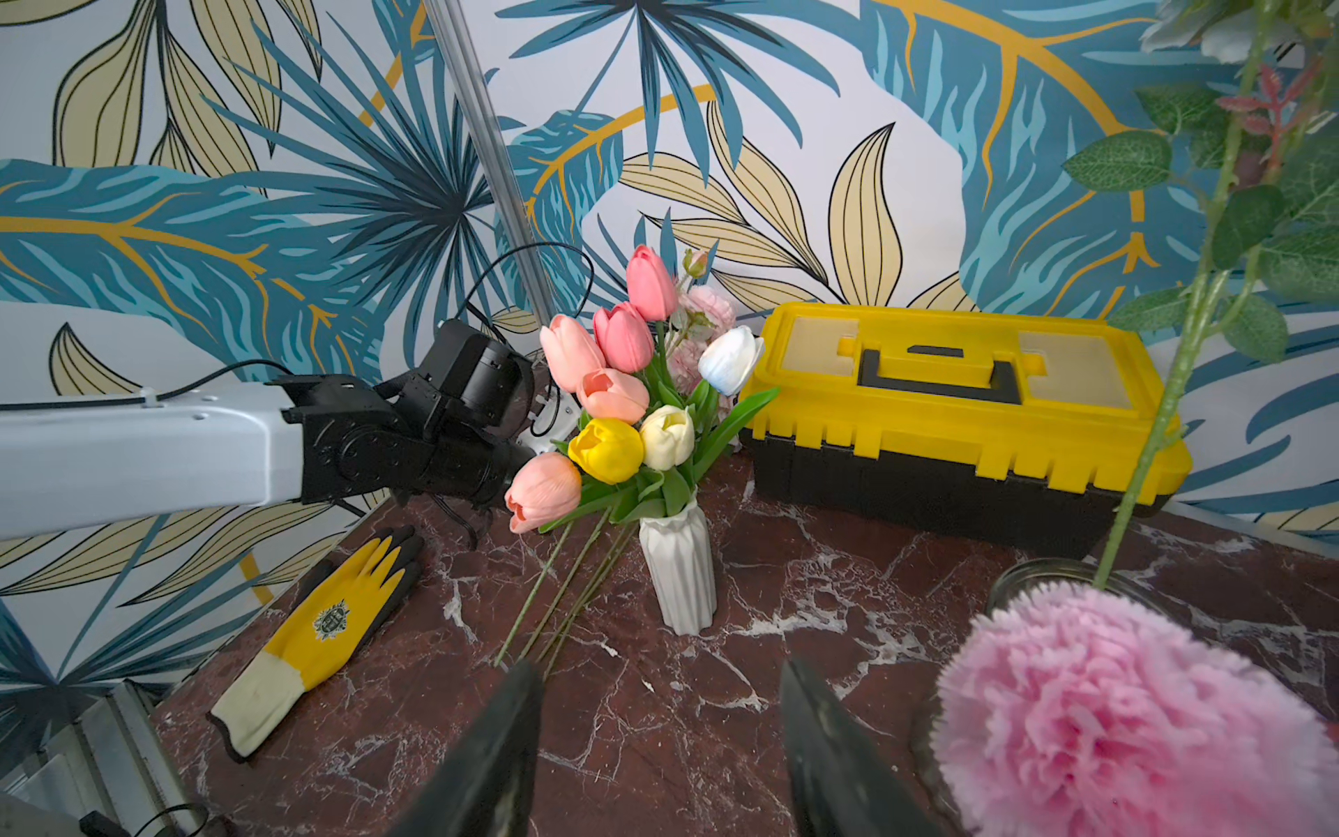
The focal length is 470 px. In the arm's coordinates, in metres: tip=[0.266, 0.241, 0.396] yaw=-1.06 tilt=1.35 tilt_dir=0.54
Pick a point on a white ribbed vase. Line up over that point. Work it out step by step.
White ribbed vase: pixel (676, 538)
Spot straight below the gripper: below the picture
Gap right in the picture ≈ -0.018 m
Gap up in the picture ≈ 0.197 m
Picture right, in the arm's axes = (cos(yaw), sin(yaw)) = (cos(-1.06), sin(-1.06)) = (0.489, -0.872)
Picture up, in the arm's axes = (-sin(yaw), cos(yaw)) = (0.872, 0.489)
Move = gap right × picture right + gap up × picture up = -0.018 × (0.489, -0.872) + 0.197 × (0.872, 0.489) = (0.163, 0.112) m
Target = tip + move = (0.266, 0.241) + (0.163, 0.112) = (0.429, 0.353) m
Length of the move = √(0.163² + 0.112²) = 0.198 m
Lined up before the move (within 0.02 m)? 0.198 ≥ 0.02, so no
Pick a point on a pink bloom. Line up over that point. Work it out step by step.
Pink bloom: pixel (625, 341)
Spot straight below the gripper: below the picture
Gap right in the picture ≈ -0.030 m
Gap up in the picture ≈ 0.218 m
Picture right, in the arm's axes = (cos(yaw), sin(yaw)) = (cos(-1.06), sin(-1.06)) = (0.489, -0.872)
Picture up, in the arm's axes = (-sin(yaw), cos(yaw)) = (0.872, 0.489)
Move = gap right × picture right + gap up × picture up = -0.030 × (0.489, -0.872) + 0.218 × (0.872, 0.489) = (0.175, 0.133) m
Target = tip + move = (0.266, 0.241) + (0.175, 0.133) = (0.441, 0.374) m
Length of the move = √(0.175² + 0.133²) = 0.220 m
Lined up before the move (within 0.02 m)? 0.220 ≥ 0.02, so no
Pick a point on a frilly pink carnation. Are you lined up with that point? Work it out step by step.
Frilly pink carnation: pixel (1113, 727)
Spot straight below the gripper: below the picture
Gap right in the picture ≈ 0.103 m
Gap up in the picture ≈ 0.002 m
Picture right, in the arm's axes = (cos(yaw), sin(yaw)) = (cos(-1.06), sin(-1.06)) = (0.489, -0.872)
Picture up, in the arm's axes = (-sin(yaw), cos(yaw)) = (0.872, 0.489)
Move = gap right × picture right + gap up × picture up = 0.103 × (0.489, -0.872) + 0.002 × (0.872, 0.489) = (0.052, -0.089) m
Target = tip + move = (0.266, 0.241) + (0.052, -0.089) = (0.318, 0.152) m
Length of the move = √(0.052² + (-0.089)²) = 0.103 m
Lined up (within 0.02 m)? 0.103 ≥ 0.02, so no
